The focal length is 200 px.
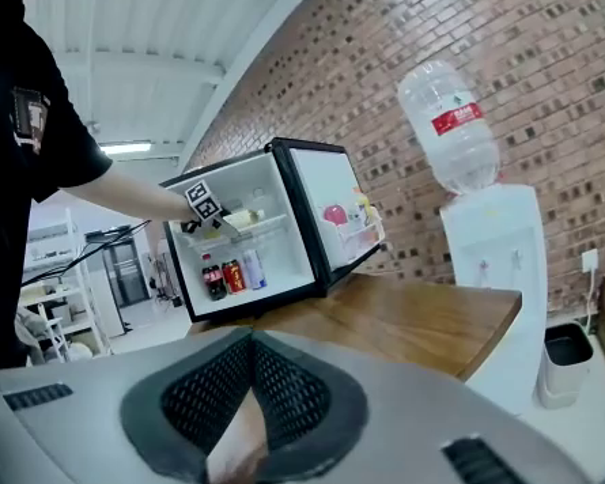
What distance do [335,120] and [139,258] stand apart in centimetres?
696.2

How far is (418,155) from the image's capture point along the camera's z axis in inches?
38.31

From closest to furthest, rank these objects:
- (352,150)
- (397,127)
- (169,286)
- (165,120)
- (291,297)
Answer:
(291,297)
(397,127)
(352,150)
(165,120)
(169,286)

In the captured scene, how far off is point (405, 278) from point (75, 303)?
430.6 cm

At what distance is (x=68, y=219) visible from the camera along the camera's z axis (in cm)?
138.3

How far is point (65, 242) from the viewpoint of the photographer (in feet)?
6.44

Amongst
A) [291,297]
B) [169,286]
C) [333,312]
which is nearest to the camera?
[333,312]

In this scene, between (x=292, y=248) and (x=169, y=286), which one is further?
(x=169, y=286)

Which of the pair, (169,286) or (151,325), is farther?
(169,286)

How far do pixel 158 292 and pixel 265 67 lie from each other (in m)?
6.63

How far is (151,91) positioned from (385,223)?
102.47 inches

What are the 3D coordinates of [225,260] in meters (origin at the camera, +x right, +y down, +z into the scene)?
(-0.267, 0.067, 0.677)

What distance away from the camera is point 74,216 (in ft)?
12.50

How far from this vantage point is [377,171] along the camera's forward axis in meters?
1.13

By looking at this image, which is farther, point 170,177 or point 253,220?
point 170,177

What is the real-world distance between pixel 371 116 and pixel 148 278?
725.1cm

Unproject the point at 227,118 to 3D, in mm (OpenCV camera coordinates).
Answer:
(-725, -1278, 1791)

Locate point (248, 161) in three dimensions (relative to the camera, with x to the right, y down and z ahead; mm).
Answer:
(-162, -252, 587)

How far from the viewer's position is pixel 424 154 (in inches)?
37.42

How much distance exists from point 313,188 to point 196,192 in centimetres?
33.8

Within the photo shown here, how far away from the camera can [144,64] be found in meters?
1.07

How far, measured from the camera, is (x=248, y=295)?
62.3cm

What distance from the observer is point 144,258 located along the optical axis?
212.96 inches
